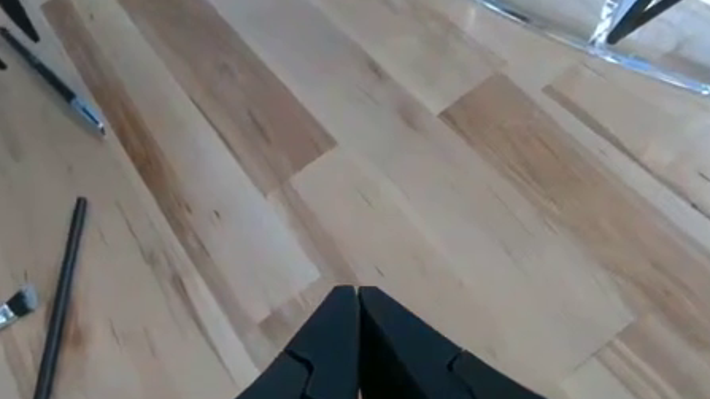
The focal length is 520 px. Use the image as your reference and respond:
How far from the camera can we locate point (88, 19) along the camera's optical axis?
32.0 cm

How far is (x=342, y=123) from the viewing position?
0.834 ft

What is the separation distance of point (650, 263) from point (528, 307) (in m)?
0.05

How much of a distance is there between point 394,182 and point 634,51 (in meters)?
0.12

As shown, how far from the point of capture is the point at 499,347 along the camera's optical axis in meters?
0.20

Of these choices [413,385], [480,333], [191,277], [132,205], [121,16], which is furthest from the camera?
[121,16]

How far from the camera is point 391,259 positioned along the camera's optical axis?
0.715 feet

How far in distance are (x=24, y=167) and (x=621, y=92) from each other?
304mm

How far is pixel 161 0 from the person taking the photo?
12.49 inches

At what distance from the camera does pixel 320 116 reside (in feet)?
0.84

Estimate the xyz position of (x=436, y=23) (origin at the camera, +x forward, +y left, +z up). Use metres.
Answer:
(0.275, -0.041, 0.091)

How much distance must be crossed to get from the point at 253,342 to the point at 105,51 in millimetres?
208

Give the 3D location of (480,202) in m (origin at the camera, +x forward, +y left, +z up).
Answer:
(0.225, -0.053, -0.002)

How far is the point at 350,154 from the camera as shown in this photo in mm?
245

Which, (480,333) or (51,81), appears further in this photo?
(51,81)

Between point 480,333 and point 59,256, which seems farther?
point 59,256

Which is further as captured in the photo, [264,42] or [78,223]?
[264,42]

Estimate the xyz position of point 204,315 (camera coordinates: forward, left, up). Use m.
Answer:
(0.217, 0.066, -0.050)

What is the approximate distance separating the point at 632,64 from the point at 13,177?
0.32 metres

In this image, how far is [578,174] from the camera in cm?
22.4

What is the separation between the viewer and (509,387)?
0.217 feet

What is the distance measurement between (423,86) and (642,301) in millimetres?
132

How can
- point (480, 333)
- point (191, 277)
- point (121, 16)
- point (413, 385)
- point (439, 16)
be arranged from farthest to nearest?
point (121, 16)
point (439, 16)
point (191, 277)
point (480, 333)
point (413, 385)
